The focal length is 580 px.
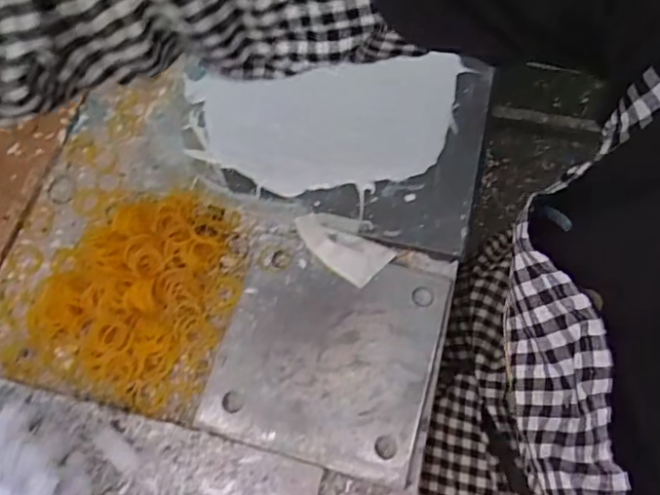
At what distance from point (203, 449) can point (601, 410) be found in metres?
0.344

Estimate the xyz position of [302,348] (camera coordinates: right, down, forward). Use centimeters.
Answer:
(-2.5, 9.3, 53.5)

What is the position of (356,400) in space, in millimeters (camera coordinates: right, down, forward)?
(24, 137, 516)

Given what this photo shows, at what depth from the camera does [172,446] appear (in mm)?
504

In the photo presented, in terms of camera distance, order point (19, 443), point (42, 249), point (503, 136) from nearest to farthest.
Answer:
point (19, 443) → point (42, 249) → point (503, 136)

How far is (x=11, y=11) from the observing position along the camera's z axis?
236 millimetres

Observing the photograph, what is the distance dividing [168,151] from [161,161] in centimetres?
1.3

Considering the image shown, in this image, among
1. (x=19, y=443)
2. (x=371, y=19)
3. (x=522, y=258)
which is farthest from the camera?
(x=19, y=443)

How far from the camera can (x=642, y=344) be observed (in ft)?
0.898

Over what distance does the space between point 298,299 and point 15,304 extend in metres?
0.281

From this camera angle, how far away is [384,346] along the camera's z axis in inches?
20.96

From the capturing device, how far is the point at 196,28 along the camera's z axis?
26.5 centimetres

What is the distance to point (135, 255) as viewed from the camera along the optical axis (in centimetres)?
56.8

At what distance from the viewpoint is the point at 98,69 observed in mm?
278

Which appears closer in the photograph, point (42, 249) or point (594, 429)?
point (594, 429)

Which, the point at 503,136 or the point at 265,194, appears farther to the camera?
the point at 503,136

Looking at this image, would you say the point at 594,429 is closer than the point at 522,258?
Yes

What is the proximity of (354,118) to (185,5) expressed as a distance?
1.240 ft

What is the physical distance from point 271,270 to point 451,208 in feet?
0.626

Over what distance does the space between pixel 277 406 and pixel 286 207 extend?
0.198 metres

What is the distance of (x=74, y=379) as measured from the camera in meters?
0.541

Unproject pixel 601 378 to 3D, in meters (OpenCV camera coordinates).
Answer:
(0.134, 0.065, 0.283)

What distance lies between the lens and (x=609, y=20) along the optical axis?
10.27 inches
